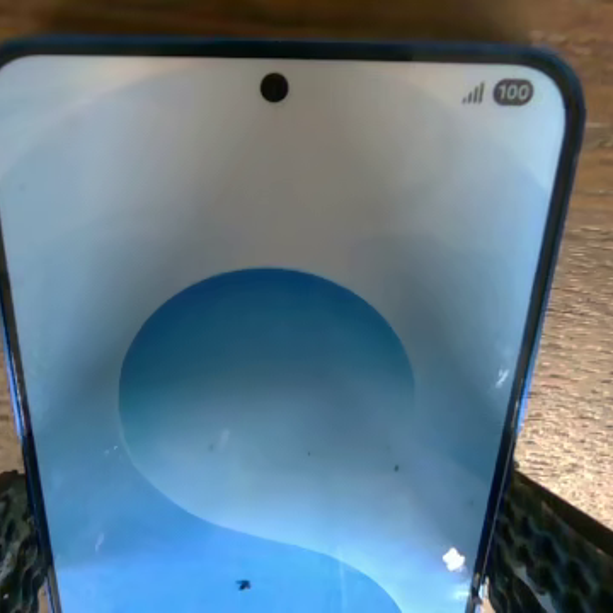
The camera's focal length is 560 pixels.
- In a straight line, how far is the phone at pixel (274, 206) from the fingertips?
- About 54 mm
